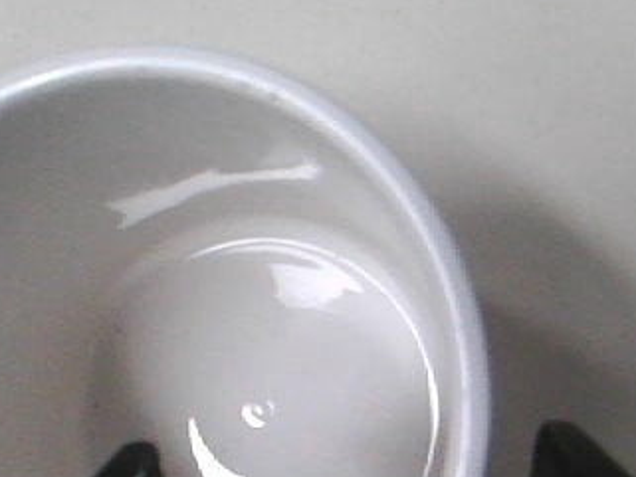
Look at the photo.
### Compare the point at (323, 442) with the point at (353, 216): which one is closer to the camera?
It looks like the point at (353, 216) is nearer.

### Is it the point at (226, 284) or the point at (4, 190) that's farther from the camera?
It would be the point at (226, 284).

### Depth to the point at (141, 307), please.
21.2 centimetres from the camera.

### So how far is the point at (141, 307) from the point at (323, 442)?
approx 4.9 centimetres

### What's the depth of the point at (137, 311) in this frame?
It's roughly 21.2 centimetres from the lens.

